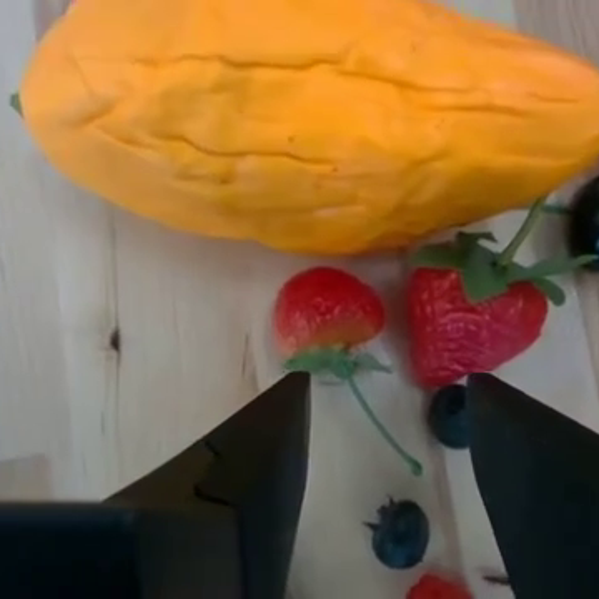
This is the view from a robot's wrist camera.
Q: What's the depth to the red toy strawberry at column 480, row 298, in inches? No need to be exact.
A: 5 inches
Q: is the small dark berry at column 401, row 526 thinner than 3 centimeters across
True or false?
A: true
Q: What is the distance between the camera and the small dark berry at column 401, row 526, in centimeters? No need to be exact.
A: 12 centimeters
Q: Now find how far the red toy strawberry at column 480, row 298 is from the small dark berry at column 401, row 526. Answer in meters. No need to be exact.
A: 0.05 meters
